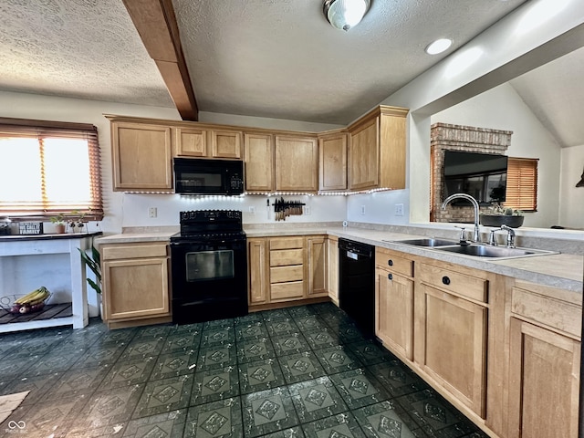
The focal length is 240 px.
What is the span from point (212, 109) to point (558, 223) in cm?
663

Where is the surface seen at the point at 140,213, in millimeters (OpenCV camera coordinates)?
(-1823, -61, 2943)

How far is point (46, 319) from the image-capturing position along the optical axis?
2398 millimetres

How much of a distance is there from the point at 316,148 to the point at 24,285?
3.68 m

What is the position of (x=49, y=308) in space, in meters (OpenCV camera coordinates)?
(-2.59, 0.96, 2.60)

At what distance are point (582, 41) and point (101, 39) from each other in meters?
3.08

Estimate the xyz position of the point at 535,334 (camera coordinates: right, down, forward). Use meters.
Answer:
(1.00, 0.47, 1.00)

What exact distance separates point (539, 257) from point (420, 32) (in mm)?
1641

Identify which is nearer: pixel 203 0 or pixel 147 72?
pixel 203 0

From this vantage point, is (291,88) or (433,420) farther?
(291,88)

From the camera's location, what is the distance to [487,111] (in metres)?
3.99

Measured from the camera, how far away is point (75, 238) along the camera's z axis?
2.46m

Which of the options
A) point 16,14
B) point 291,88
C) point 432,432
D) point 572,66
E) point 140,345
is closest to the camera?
point 432,432

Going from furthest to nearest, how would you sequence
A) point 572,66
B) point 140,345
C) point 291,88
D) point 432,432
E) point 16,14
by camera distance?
point 572,66, point 291,88, point 140,345, point 16,14, point 432,432

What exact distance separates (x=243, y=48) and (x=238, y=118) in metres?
1.39

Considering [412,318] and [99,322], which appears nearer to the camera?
[412,318]

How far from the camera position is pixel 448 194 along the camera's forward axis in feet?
11.7

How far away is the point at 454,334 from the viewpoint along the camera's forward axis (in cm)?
136

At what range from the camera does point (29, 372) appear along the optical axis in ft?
5.85

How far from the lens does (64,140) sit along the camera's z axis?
267cm

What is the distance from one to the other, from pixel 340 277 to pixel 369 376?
1049 millimetres

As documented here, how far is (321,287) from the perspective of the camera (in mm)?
2996

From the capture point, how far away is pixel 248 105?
2967 millimetres
